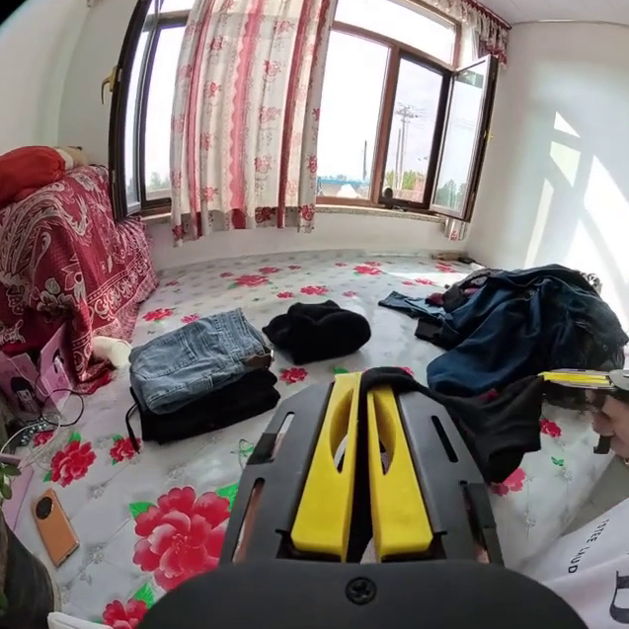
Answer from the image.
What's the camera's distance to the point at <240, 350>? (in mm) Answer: 760 mm
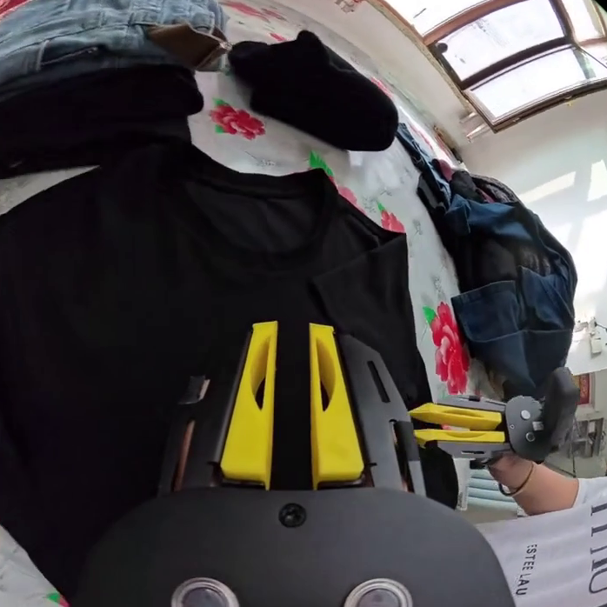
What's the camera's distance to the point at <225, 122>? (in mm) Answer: 310 mm
